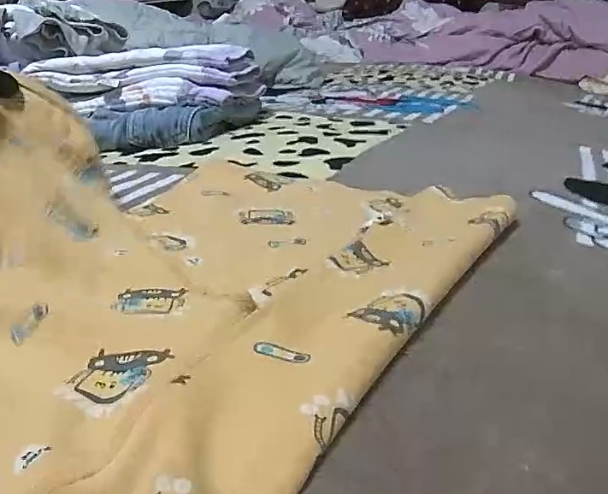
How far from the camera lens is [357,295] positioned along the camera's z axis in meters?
0.265

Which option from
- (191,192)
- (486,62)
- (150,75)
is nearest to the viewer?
(191,192)

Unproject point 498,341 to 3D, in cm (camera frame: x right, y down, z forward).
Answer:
(7.9, 3.5, 24.7)

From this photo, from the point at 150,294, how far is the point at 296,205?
159mm

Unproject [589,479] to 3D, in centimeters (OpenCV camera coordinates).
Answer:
(9.0, 6.5, 17.0)

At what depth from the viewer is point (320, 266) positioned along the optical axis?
11.66 inches

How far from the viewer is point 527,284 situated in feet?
0.980

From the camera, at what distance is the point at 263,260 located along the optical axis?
316 mm

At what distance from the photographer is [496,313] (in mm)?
269

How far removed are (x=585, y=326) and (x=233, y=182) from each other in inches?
10.35

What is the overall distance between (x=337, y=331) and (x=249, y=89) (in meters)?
0.493

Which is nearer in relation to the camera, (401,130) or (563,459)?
(563,459)

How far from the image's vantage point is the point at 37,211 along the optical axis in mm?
285

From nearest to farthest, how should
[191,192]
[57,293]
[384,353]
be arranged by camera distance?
1. [384,353]
2. [57,293]
3. [191,192]

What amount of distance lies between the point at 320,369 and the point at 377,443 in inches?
1.36

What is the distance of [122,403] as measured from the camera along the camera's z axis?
0.649ft

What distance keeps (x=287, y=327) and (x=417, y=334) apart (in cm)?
5.5

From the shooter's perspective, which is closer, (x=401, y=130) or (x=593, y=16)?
(x=401, y=130)

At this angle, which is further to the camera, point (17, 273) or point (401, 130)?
point (401, 130)

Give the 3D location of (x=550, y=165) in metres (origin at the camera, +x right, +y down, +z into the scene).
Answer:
(0.215, -0.077, 0.523)

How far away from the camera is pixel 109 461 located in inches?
6.60

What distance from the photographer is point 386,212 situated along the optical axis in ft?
1.237

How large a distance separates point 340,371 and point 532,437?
0.069 m
